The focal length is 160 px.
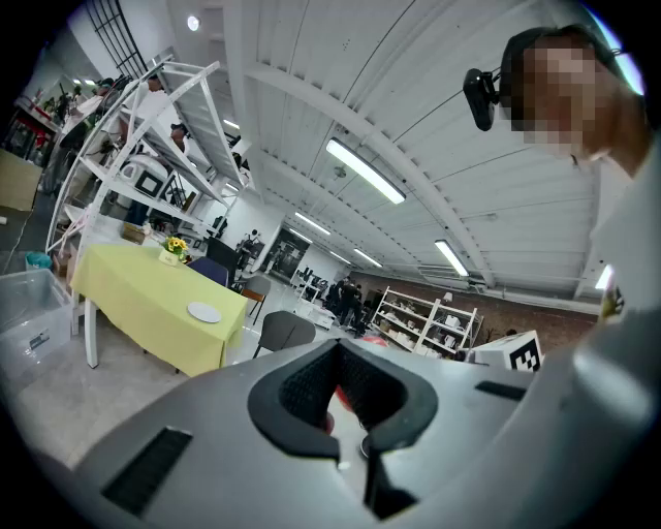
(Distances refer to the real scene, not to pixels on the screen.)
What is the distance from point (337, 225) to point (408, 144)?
11.557 feet

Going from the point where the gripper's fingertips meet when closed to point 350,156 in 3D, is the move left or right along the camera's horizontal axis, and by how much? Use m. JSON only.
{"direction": "right", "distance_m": 0.193}

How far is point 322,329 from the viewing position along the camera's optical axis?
3844mm

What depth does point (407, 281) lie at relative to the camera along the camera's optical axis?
487.3 centimetres

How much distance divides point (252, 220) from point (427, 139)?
216.15 inches

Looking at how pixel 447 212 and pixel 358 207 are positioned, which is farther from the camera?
pixel 358 207

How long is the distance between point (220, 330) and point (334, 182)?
2680mm

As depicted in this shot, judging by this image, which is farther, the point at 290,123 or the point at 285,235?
the point at 285,235

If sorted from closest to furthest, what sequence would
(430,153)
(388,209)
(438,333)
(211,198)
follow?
(430,153), (211,198), (388,209), (438,333)

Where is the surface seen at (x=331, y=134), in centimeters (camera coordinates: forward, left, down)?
(182.3, 3.6, -180.4)

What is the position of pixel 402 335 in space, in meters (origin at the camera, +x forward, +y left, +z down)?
(3.834, -1.871, 1.966)

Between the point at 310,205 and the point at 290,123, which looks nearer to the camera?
the point at 290,123

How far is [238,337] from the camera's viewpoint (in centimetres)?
96.1

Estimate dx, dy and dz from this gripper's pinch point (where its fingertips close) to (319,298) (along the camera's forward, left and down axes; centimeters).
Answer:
(510.7, 48.2, 113.3)

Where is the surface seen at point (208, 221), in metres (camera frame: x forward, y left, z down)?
(4.863, 4.738, -1.579)

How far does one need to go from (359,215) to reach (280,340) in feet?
10.473

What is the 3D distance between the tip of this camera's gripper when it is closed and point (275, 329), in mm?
1224

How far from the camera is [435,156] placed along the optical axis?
1391mm

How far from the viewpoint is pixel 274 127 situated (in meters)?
2.067

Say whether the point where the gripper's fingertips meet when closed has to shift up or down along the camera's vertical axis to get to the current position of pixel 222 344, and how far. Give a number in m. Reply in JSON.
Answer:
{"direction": "down", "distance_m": 0.256}

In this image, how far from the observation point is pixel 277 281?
210.46 inches

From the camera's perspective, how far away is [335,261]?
565.5 centimetres

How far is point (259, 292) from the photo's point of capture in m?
2.150

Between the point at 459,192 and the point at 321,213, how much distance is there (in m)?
3.592

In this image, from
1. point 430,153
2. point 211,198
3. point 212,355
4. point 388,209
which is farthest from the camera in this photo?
point 388,209

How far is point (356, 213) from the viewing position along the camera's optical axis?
357.1cm

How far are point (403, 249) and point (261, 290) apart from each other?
364.7 cm
